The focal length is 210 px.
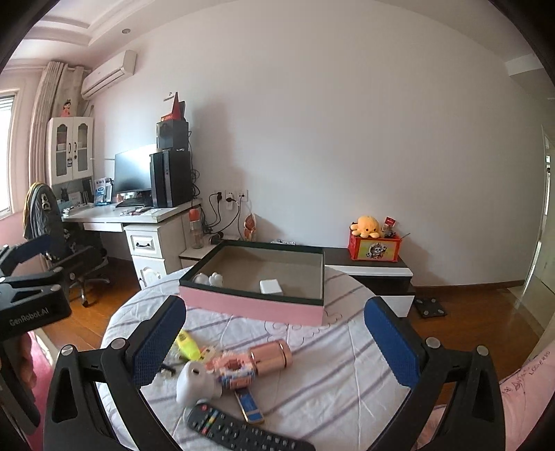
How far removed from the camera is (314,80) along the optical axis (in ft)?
3.777

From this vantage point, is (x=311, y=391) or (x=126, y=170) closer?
(x=311, y=391)

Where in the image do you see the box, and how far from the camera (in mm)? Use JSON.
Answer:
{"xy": [253, 307], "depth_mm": 363}

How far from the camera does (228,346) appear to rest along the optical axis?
12.07 inches

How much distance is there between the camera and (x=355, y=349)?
28.8 cm

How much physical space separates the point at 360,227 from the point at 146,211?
1342 mm

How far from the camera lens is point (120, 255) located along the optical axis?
1.939 metres

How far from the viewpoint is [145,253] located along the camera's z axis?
1.132 meters

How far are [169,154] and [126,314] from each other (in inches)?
43.20

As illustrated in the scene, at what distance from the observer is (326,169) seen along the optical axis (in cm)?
133.7

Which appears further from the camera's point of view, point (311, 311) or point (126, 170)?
point (126, 170)

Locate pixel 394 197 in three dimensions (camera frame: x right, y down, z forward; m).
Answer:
(0.845, -0.279, 1.312)

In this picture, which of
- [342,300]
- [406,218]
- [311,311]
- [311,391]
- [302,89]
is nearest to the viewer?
[311,391]

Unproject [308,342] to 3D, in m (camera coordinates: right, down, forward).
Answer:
(0.057, 0.169, 0.314)

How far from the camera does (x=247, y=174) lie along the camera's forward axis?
1.432m

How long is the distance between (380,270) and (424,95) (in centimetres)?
134.0

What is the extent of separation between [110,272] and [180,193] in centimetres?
138.8

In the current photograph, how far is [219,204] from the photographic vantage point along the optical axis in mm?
1518

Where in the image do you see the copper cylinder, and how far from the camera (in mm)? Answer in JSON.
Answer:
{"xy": [271, 356], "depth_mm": 253}
